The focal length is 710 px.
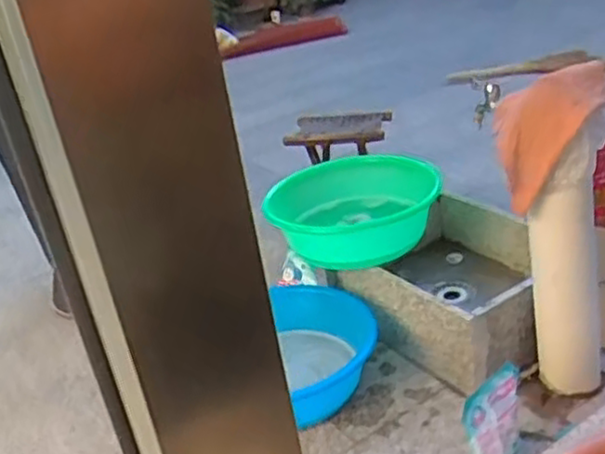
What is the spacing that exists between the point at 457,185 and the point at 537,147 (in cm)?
156.0

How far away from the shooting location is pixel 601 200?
1583 mm

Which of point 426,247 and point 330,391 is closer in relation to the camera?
point 330,391

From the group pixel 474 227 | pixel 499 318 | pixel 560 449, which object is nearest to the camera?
pixel 560 449

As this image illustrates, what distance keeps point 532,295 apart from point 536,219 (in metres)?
0.221

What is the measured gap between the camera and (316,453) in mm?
1341

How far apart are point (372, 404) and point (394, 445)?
0.397 feet

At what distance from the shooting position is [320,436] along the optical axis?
136.2cm

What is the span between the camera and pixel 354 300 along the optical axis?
1.486 meters

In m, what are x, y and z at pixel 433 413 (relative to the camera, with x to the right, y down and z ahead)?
(0.240, 0.341, 1.293)

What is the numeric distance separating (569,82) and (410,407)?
65.2cm

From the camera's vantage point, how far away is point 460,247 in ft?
5.614

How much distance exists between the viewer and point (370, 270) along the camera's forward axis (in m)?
1.480

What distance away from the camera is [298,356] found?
1.525 m

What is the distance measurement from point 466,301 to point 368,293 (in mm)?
220

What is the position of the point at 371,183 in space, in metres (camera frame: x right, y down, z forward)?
(0.159, -0.100, 1.643)

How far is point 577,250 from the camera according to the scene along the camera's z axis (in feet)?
4.176

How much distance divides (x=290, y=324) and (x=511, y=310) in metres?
0.513

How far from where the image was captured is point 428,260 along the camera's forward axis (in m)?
1.699

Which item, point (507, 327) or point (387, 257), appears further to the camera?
point (387, 257)

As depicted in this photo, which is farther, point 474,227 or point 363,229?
point 474,227

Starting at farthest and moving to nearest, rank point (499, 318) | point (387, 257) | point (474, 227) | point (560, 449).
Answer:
1. point (474, 227)
2. point (387, 257)
3. point (499, 318)
4. point (560, 449)

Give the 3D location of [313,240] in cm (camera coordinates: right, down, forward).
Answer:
(2.3, 2.7, 144.2)
